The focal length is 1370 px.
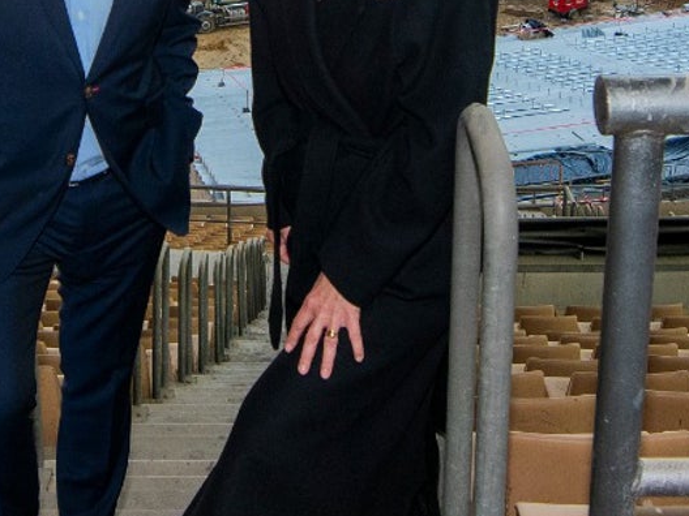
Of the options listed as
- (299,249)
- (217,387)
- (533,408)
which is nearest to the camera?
(299,249)

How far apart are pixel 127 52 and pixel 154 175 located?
280mm

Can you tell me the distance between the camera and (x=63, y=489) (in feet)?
10.1

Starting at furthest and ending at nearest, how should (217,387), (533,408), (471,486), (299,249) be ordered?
(217,387) > (533,408) > (299,249) > (471,486)

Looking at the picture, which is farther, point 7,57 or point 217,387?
point 217,387

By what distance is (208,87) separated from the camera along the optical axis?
19343 millimetres

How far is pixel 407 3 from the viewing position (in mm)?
2419

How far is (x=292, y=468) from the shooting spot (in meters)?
2.50

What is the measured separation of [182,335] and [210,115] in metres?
11.6

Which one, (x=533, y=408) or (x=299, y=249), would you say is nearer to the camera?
(x=299, y=249)

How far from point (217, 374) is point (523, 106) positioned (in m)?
11.5

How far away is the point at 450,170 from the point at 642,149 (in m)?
1.10

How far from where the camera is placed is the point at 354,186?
8.39 ft

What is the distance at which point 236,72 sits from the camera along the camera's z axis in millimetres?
20189

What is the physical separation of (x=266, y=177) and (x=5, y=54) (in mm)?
573

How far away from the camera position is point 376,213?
7.97 feet

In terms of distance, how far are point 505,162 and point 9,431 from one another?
1373mm

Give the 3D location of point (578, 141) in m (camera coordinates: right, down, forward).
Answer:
(2.81, -1.41, 16.51)

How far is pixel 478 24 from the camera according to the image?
241 centimetres

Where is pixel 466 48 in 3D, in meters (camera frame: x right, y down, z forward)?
(0.21, -0.37, 2.38)

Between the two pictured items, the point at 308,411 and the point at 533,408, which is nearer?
the point at 308,411

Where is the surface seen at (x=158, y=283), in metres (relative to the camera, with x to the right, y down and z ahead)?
(-0.80, 0.11, 5.92)

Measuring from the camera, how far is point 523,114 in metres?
17.7
